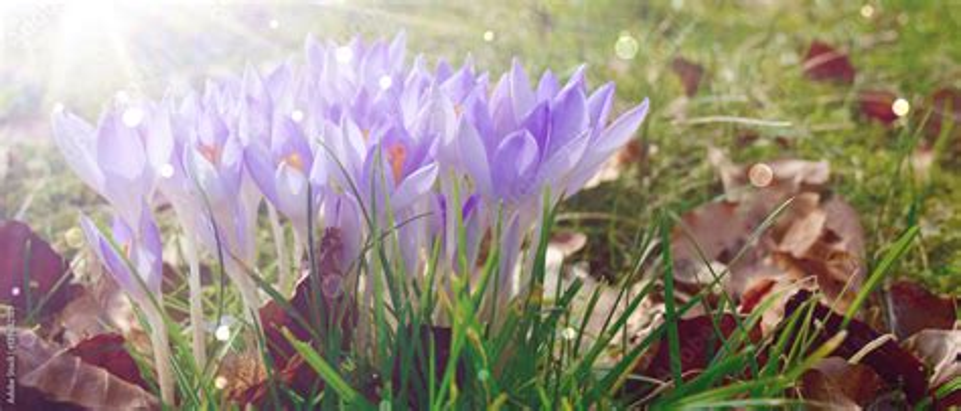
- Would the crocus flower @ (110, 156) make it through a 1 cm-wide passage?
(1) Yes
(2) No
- (2)
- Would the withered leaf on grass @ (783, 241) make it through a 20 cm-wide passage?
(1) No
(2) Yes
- (2)
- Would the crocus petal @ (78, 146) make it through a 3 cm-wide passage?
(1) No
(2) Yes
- (2)
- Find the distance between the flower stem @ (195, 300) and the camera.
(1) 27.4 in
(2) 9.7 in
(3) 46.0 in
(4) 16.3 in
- (1)
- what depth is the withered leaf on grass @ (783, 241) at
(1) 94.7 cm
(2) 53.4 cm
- (1)
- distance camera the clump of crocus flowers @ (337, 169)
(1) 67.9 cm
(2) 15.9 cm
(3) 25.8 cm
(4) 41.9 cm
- (1)
